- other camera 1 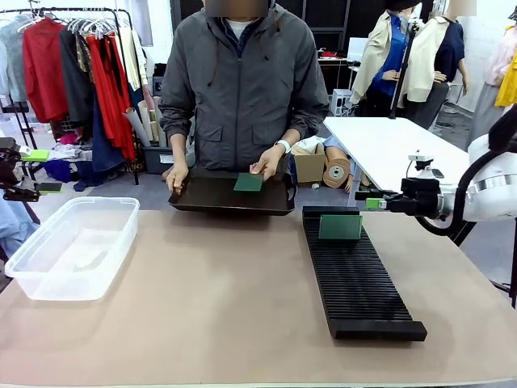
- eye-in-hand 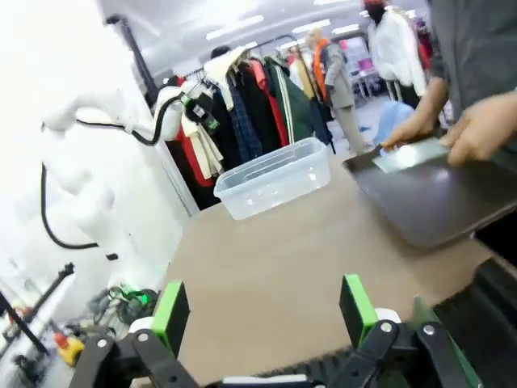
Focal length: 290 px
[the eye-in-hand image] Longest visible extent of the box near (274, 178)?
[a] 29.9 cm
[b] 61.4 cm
a
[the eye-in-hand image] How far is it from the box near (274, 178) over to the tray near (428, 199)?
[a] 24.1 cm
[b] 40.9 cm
b
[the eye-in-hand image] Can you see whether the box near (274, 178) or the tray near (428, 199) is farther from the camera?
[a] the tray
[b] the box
b
